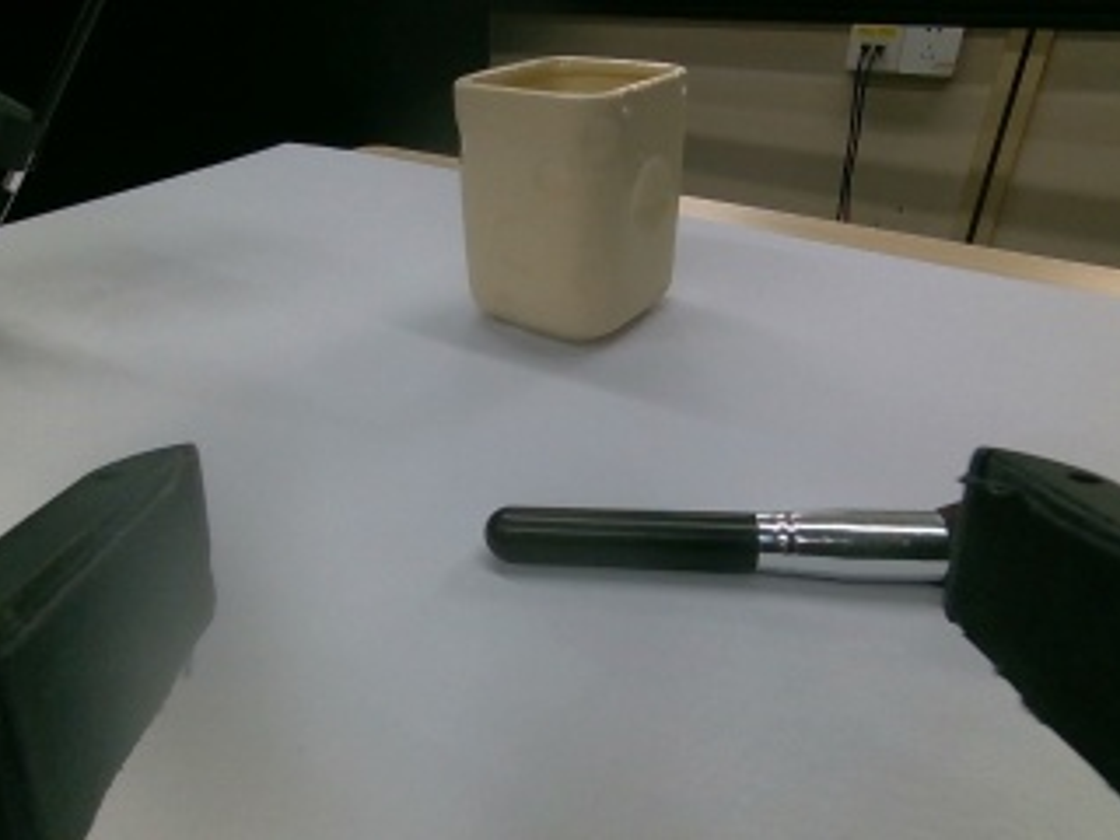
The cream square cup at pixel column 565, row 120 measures nine centimetres across.
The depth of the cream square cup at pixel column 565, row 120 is twenty-nine centimetres.
